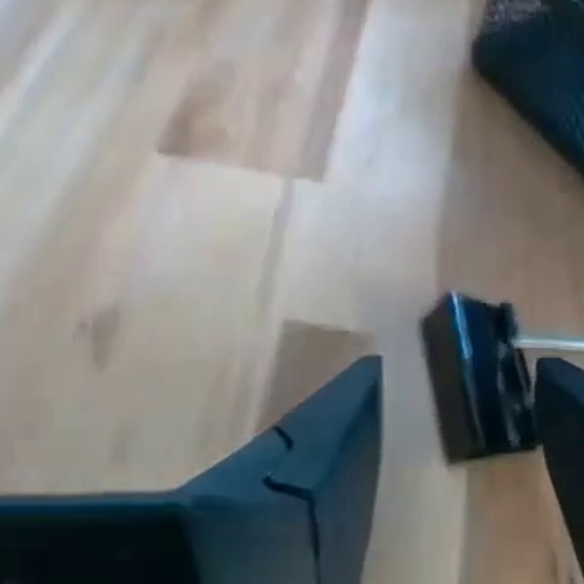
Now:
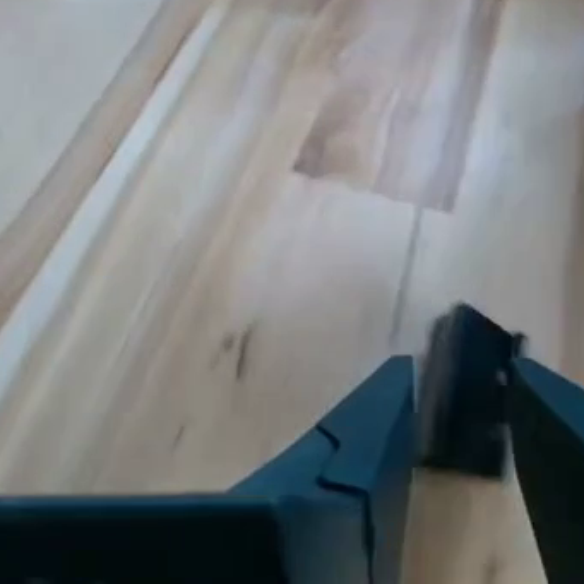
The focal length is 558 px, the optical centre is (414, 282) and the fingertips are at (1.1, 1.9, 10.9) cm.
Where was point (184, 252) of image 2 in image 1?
[38, 241]
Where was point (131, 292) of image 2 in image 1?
out of view
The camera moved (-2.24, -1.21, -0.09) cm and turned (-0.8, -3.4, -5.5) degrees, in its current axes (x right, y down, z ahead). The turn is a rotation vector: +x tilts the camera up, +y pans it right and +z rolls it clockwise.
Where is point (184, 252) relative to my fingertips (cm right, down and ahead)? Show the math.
Same point in image 1: (38, 241)
Lens distortion: small
With the camera's turn undone = (38, 241) rotated by (0.8, 3.4, 5.5) degrees = (90, 202)
Parallax in x = 90 - 184 = -94 px
Pixels from centre = 90 - 414 = -324 px
Depth = (focal length * move right - pixels from centre * move ahead) / parallax = (558 * (-2.24) - (-324) * (-0.09)) / (-94) = (-1249.92 - 29.16) / (-94) = -1279.08 / (-94) = 13.6 cm
Right of the camera = (x - centre x) * depth / focal length = (184 - 414) * 13.6 / 558 = -5.6 cm
Down from the camera = (y - centre y) * depth / focal length = (252 - 282) * 13.6 / 558 = -0.7 cm
From the fingertips = (right, down, depth) - fingertips = (-5.6, -0.7, 13.6) - (1.1, 1.9, 10.9) = (-6.7, -2.6, 2.7) cm
Is that point where the fingertips would close? no
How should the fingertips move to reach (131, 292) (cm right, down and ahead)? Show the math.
Same point in image 1: out of view, so can't triangulate
Depth by eye ~ 12.8 cm
Right of the camera = (x - centre x) * depth / focal length = (131 - 414) * 12.8 / 558 = -6.5 cm
Down from the camera = (y - centre y) * depth / focal length = (292 - 282) * 12.8 / 558 = 0.2 cm
From the fingertips = (right, down, depth) - fingertips = (-6.5, 0.2, 12.8) - (1.1, 1.9, 10.9) = (-7.6, -1.7, 1.9) cm
Is that point where the fingertips would close? no
